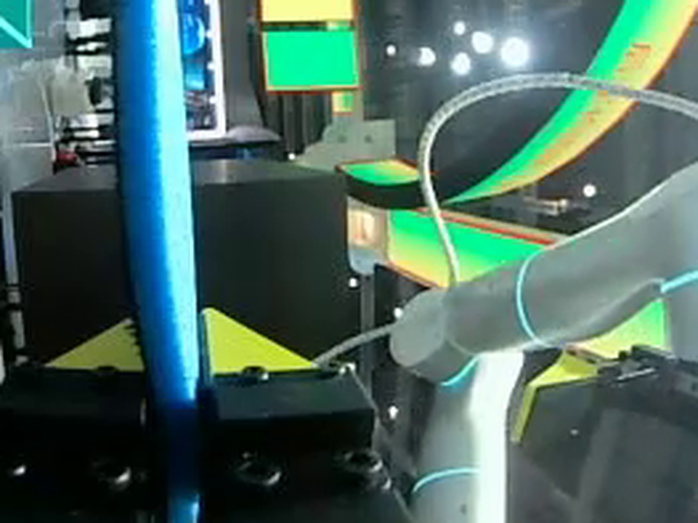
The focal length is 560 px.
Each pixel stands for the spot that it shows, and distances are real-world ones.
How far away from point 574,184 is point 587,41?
1386 mm

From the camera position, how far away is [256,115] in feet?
23.603

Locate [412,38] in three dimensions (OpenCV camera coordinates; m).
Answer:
(0.888, -2.748, 6.728)

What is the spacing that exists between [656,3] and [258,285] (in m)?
3.617

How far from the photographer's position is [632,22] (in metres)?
3.831

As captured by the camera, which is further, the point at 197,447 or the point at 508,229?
the point at 508,229

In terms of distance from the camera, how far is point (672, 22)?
3594mm

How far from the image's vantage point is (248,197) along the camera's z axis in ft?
7.321

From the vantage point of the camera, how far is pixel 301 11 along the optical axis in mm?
6885

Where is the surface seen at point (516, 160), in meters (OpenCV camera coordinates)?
(1.641, -0.880, 5.244)

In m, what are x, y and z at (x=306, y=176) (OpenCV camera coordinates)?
(-0.177, -0.354, 2.322)

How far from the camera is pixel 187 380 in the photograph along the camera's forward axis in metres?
0.088

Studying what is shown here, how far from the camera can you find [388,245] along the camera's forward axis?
7073 millimetres

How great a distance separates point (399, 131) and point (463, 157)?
1.436 m

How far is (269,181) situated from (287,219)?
0.579 feet

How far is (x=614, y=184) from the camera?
191.62 inches

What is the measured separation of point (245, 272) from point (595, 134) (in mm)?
3735

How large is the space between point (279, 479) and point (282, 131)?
7.562 metres

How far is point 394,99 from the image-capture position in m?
7.183

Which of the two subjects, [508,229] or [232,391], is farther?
[508,229]
